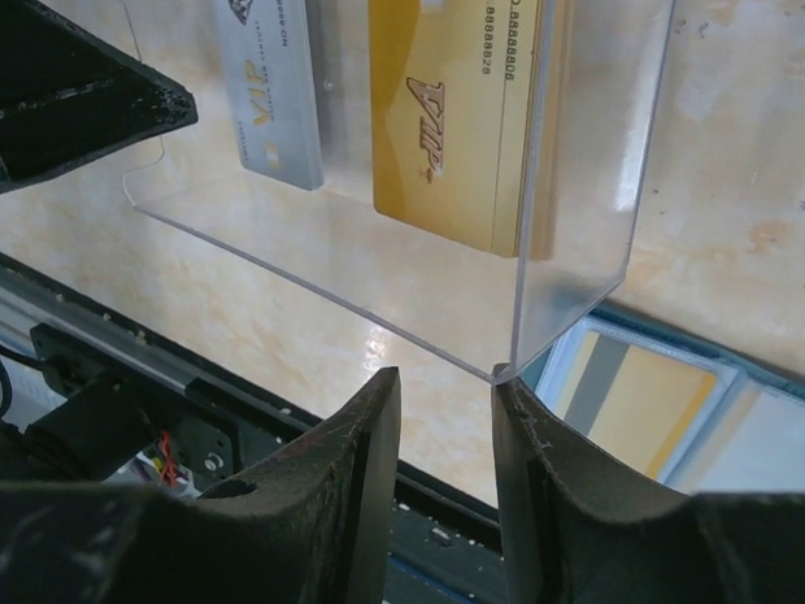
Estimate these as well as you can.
the depth move for the pale grey credit card at (282, 163) to reach the yellow-gold credit card at (453, 34), relative to the camera, is closer
Horizontally in the image, the yellow-gold credit card at (453, 34) is, relative to the pale grey credit card at (282, 163), to the right.
Sliding the pale grey credit card at (282, 163) over to the yellow-gold credit card at (453, 34) would move it in the image in this vertical direction: up.
